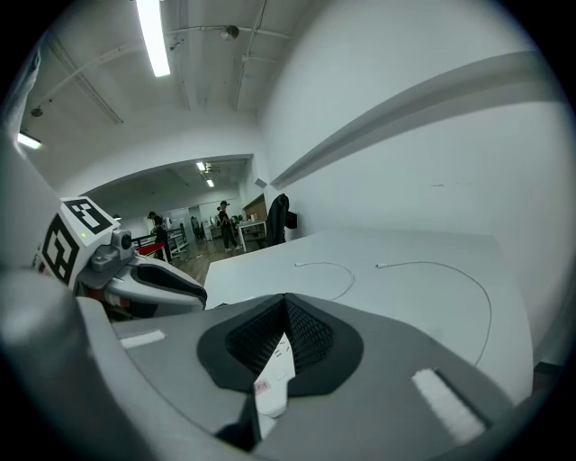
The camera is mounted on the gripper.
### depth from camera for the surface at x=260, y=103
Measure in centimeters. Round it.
213 centimeters.

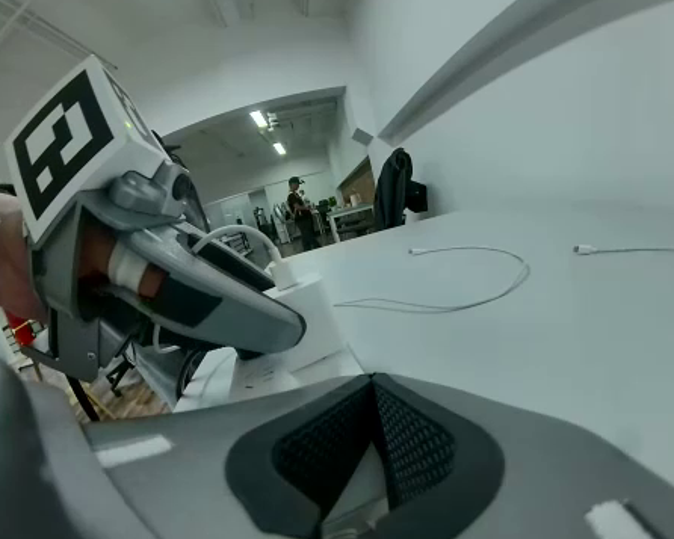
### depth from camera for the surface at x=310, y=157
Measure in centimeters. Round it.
513 centimeters.

